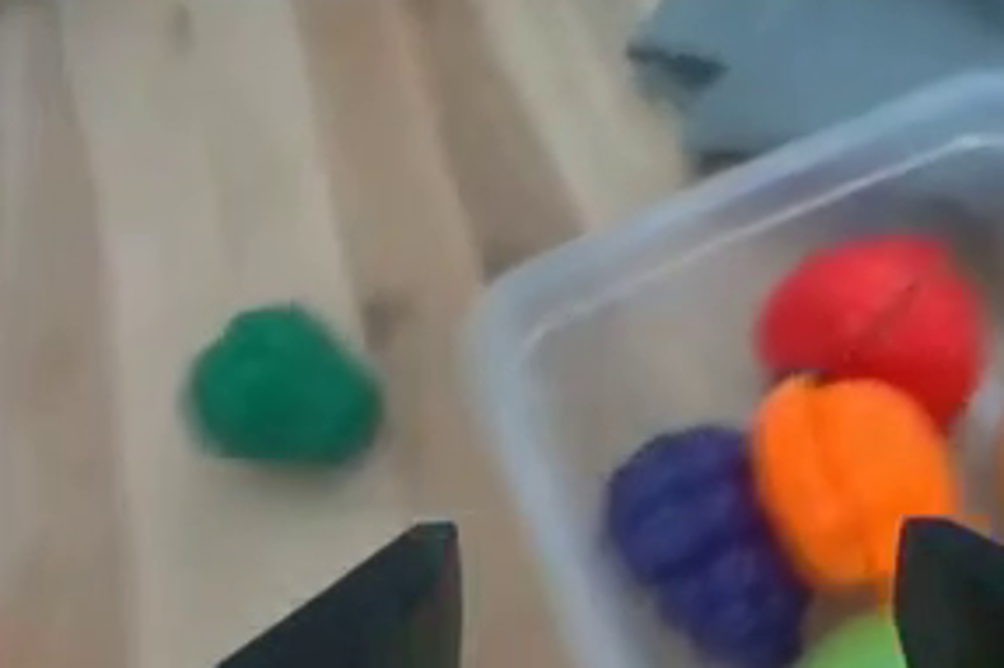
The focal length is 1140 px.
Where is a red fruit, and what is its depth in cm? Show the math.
Position in the image: (869, 313)
Edges: (782, 282), (982, 348)
Span in pixels = sqrt((982 - 782)**2 + (348 - 282)**2) = 211 px
Physical span ~ 5.3 cm
Depth = focal length * physical span / span in pixels = 1140 * 5.3 / 211 = 28.6 cm
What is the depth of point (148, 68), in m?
0.475
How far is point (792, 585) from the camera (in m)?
0.268
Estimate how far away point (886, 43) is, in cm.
34.0
